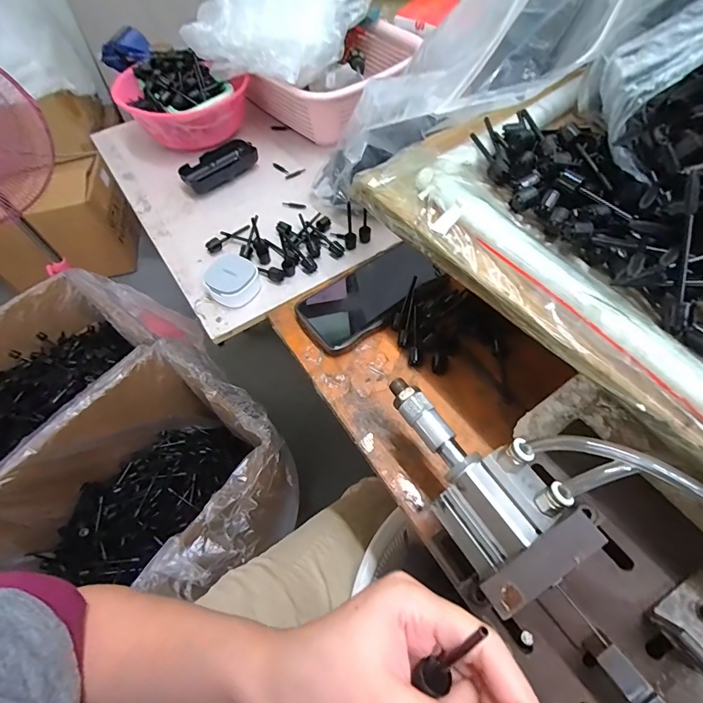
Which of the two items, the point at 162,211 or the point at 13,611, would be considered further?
the point at 162,211

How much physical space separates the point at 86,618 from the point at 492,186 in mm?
412

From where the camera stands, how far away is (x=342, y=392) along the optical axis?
38.5 cm

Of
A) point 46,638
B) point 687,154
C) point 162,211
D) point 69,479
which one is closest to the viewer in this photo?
point 46,638

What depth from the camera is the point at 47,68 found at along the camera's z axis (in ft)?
3.975

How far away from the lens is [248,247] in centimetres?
47.7

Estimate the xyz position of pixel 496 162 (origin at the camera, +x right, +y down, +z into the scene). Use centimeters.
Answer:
(10.9, -14.2, 29.9)

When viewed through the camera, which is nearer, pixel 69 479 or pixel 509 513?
pixel 509 513

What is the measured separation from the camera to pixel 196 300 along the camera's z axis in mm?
452

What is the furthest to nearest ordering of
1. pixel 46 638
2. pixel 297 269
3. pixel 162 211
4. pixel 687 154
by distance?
pixel 162 211, pixel 297 269, pixel 687 154, pixel 46 638

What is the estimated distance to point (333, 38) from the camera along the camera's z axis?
48.0cm

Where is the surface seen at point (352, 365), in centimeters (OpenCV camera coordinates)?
(0.1, 1.4, 39.8)

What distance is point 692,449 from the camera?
205 mm

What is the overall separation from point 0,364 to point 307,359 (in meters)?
0.834

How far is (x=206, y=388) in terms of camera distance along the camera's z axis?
68.9 centimetres

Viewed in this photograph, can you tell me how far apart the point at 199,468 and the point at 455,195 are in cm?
79.5

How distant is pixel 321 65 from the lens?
0.499 meters

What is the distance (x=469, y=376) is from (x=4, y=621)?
0.365 meters

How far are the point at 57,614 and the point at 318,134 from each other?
61.3 centimetres

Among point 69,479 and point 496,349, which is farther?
point 69,479

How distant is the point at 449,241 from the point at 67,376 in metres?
0.851

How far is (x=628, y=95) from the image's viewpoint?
236 mm

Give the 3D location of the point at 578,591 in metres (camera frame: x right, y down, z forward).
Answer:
(0.149, 0.158, 0.260)
